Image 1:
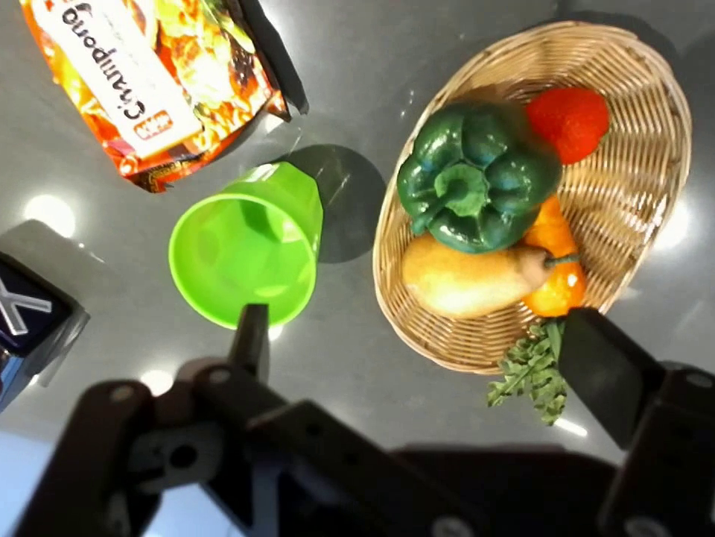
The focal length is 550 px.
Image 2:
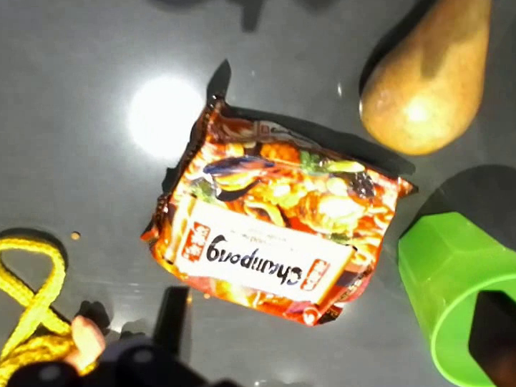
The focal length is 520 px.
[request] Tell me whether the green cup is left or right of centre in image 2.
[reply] right
